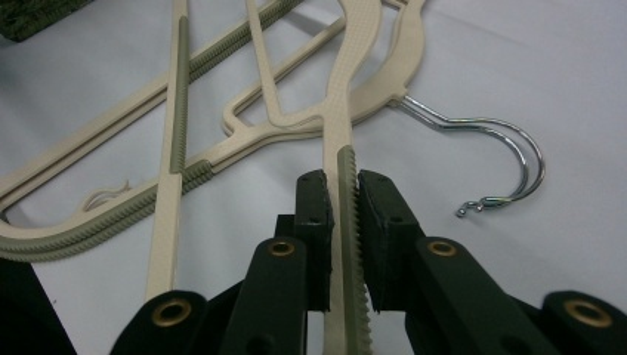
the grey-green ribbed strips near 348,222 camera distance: 9.2cm.
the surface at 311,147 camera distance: 17.7cm.
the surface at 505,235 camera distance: 14.0cm.
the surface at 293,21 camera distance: 23.3cm.
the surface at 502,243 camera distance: 13.9cm.
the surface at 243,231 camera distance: 15.7cm.
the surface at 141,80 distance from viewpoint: 22.3cm.
